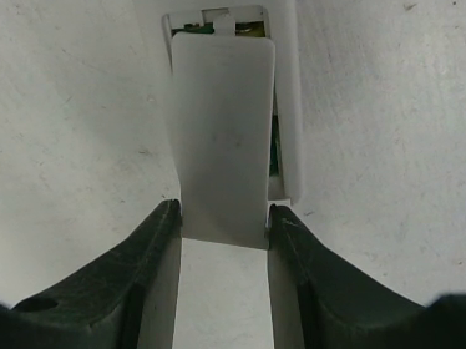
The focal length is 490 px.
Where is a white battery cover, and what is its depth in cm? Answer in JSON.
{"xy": [226, 135], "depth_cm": 12.3}
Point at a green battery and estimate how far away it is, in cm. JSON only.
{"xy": [274, 153], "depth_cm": 13.0}
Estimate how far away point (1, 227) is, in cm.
18.7
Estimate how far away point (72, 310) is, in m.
0.07
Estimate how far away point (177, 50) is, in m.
0.11
